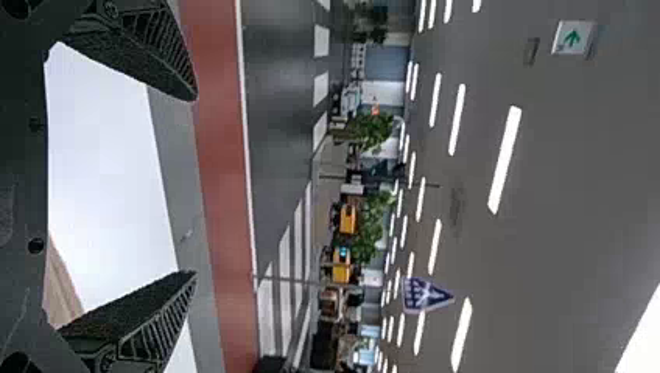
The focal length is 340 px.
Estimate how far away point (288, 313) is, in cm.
559.6
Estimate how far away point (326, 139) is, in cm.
830.5
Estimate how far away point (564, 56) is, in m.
2.860
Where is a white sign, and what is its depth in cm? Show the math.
Location: (572, 36)
Endpoints: (573, 20), (573, 53)
Apparent size = 53 − 20 = 33 px
Actual size ≈ 22.7 cm
Distance from the camera = focal length × actual size ÷ apparent size = 340 × 22.7 ÷ 33 = 233.9 cm
